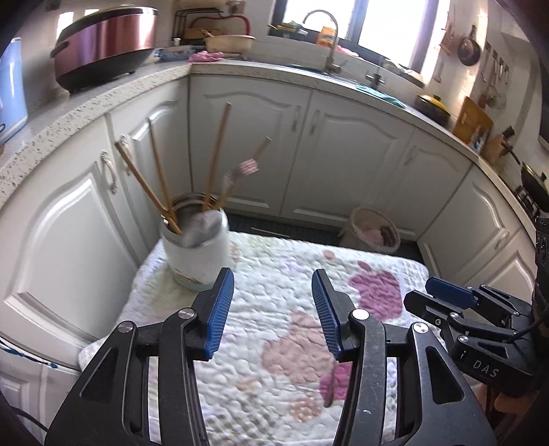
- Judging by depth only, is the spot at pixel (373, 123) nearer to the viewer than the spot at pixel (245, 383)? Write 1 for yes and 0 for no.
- 0
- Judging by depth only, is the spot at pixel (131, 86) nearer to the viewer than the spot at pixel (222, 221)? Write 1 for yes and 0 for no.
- 0
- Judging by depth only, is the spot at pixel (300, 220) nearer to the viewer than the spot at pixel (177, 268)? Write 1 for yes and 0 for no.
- 0
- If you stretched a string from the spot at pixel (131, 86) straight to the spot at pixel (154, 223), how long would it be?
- Just about 18.2 inches.
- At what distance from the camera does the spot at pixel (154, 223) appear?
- Depth: 25.6 inches.
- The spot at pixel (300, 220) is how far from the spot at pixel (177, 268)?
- It comes to 35.0 inches.
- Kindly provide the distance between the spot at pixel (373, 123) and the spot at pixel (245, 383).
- Roughly 34.5 inches in a straight line.
